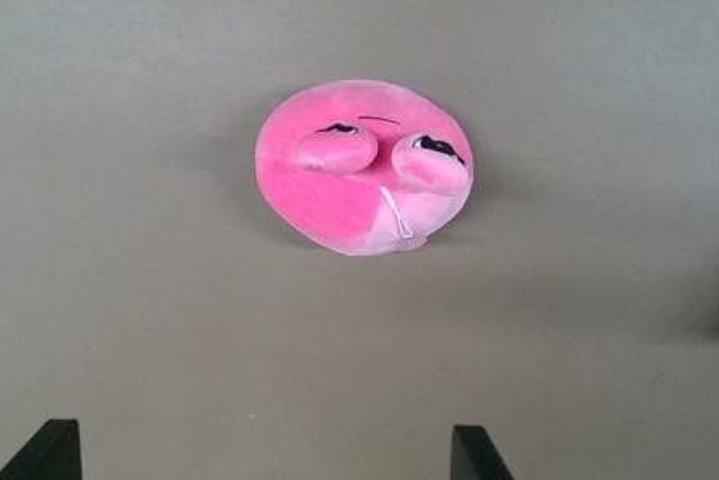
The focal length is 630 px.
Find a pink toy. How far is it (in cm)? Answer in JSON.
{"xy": [363, 163], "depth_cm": 44.5}
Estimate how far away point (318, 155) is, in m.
0.445
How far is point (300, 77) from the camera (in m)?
0.603
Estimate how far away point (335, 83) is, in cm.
54.8
